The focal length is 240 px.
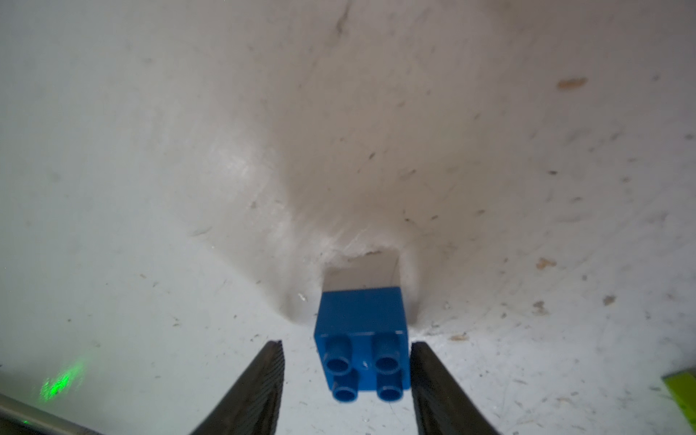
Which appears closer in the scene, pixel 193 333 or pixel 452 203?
pixel 452 203

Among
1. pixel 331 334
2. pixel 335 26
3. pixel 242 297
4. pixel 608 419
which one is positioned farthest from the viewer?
pixel 608 419

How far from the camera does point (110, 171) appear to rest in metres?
0.080

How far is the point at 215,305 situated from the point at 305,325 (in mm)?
40

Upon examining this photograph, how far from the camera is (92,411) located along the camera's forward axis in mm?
155

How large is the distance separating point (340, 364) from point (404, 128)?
73 millimetres

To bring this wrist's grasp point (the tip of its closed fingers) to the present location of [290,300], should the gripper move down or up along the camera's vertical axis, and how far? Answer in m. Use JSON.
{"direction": "up", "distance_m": 0.018}

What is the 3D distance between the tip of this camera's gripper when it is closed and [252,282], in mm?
46

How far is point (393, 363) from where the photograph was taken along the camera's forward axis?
7.8 centimetres

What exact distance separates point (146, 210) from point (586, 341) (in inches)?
6.99

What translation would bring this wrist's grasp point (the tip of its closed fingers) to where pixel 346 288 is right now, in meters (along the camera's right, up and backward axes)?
(0.000, 0.024, 0.000)

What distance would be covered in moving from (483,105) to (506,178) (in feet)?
0.072

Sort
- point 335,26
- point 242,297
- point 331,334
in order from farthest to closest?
point 242,297 → point 331,334 → point 335,26

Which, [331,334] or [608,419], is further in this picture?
[608,419]

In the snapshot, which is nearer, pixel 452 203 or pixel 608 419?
pixel 452 203

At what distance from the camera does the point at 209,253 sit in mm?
92

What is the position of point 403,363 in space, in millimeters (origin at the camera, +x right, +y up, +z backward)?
(19, -46, -81)

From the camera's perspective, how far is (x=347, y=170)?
7.5 cm

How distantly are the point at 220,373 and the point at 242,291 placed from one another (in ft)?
0.199

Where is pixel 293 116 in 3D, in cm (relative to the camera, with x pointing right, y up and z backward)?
(-1.5, 2.7, -6.9)

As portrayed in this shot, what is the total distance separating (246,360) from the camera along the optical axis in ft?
0.396

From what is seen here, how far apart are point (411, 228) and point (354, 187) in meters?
0.024

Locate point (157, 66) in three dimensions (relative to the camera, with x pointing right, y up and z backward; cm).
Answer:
(-5.1, 3.8, -6.5)

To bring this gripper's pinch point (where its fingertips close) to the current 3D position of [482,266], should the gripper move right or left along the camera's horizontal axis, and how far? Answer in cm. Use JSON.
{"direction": "right", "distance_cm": 4.9}

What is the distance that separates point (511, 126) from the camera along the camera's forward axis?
0.066 meters

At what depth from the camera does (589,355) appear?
0.103 metres

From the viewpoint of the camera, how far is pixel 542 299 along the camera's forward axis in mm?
92
